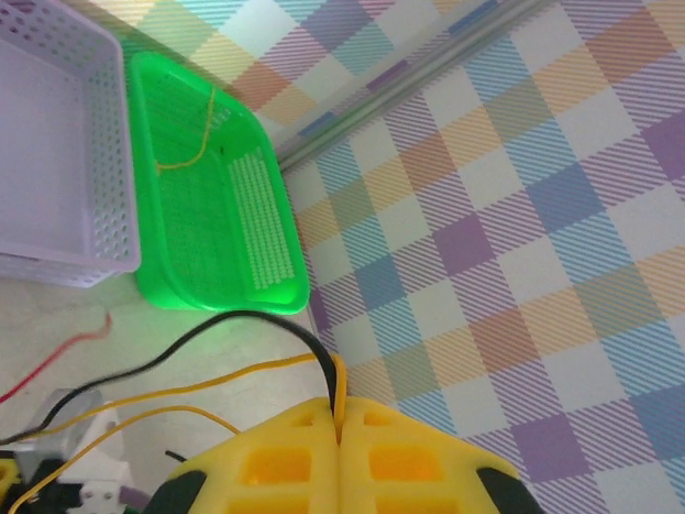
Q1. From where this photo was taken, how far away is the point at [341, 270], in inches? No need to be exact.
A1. 35 in

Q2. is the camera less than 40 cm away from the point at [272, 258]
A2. Nope

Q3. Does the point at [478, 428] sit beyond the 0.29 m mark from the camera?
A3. Yep

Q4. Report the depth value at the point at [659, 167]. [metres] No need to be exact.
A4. 0.63 m

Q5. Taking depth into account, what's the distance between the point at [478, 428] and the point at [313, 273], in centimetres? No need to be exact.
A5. 43 cm

